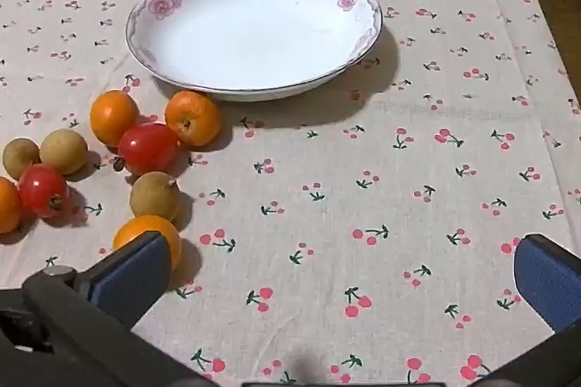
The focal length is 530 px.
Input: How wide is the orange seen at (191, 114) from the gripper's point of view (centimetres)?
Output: 3.5 centimeters
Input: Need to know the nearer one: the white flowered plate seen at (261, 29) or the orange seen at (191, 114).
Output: the orange
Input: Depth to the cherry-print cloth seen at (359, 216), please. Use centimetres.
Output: 28.4 centimeters
